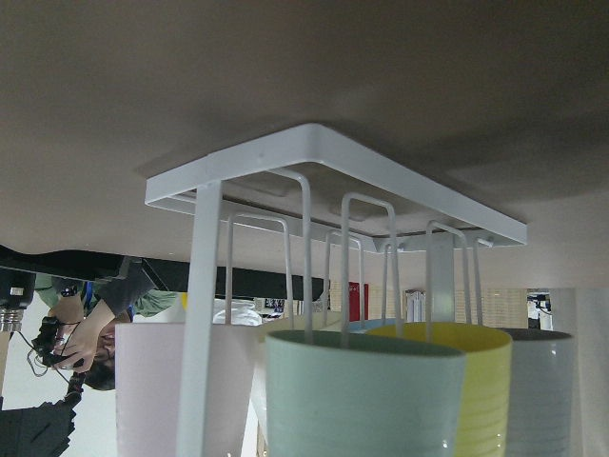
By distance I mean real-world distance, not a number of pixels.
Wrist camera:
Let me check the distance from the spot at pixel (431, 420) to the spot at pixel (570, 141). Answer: 118 mm
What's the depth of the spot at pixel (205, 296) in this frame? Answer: 190 mm
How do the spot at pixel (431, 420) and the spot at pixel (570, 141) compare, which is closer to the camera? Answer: The spot at pixel (431, 420)
